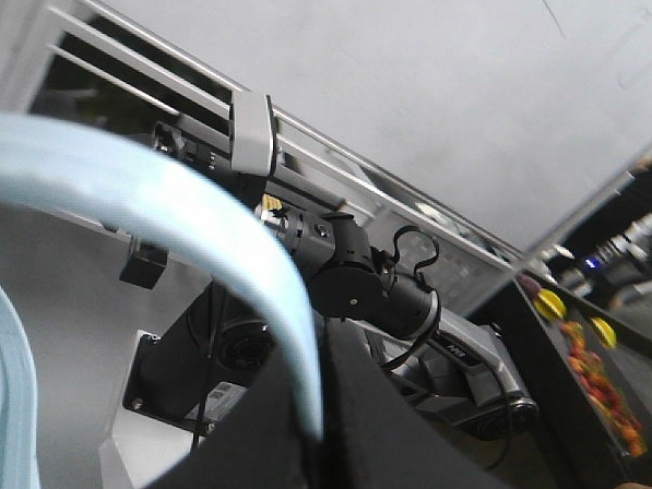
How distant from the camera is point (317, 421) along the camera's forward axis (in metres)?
0.088

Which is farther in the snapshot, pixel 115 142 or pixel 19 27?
pixel 19 27

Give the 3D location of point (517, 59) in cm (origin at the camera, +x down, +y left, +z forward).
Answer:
(-34.4, -35.5, 100.2)

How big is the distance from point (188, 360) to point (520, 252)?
1.028m

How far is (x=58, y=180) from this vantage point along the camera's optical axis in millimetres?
68

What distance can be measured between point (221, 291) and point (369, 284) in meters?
0.123

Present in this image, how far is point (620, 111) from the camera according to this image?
111.1 cm

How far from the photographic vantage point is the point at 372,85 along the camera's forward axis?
3.255ft

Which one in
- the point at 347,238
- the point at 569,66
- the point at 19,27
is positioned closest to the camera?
the point at 347,238

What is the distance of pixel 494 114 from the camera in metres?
1.071

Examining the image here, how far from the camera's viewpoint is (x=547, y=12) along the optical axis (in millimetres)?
939

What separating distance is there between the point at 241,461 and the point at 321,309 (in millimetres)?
357

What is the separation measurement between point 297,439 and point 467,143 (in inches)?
43.20

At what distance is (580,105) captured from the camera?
108.6 cm

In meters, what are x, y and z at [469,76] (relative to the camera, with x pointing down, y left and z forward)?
(-0.315, -0.268, 1.010)

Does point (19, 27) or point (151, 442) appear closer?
point (151, 442)

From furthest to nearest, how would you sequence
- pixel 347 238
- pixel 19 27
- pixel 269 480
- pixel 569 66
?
pixel 569 66
pixel 19 27
pixel 347 238
pixel 269 480

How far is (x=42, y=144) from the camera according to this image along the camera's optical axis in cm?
7.0

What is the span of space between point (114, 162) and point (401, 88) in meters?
0.987

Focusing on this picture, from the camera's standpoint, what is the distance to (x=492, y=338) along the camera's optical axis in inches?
20.98

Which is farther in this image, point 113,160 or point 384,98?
point 384,98

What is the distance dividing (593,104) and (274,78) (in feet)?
2.108

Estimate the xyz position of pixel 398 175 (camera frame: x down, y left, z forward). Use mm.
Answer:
(-146, -151, 1129)
